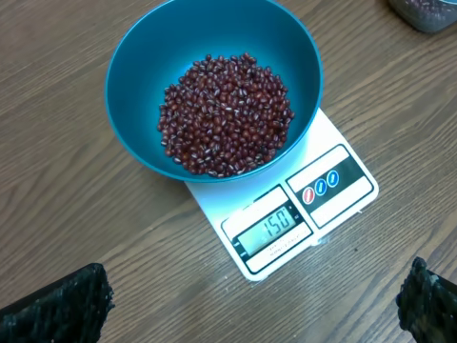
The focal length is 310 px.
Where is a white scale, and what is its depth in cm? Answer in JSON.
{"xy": [273, 210], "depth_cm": 29.0}
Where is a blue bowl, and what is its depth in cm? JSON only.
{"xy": [190, 29], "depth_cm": 28.4}
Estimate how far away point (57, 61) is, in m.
0.370
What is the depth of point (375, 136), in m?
0.328
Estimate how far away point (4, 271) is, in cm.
30.0
